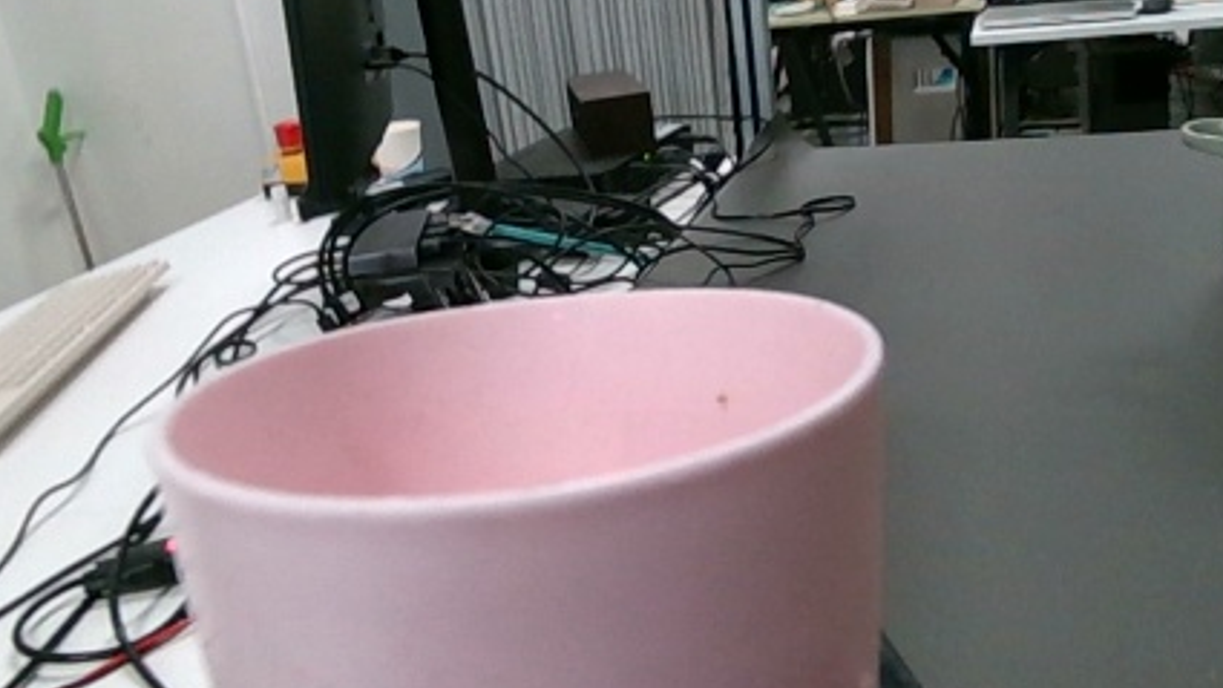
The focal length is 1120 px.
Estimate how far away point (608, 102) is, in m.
1.29
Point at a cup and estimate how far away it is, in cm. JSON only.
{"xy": [533, 559], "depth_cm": 7.8}
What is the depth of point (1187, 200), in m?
1.05
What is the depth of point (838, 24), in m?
2.80
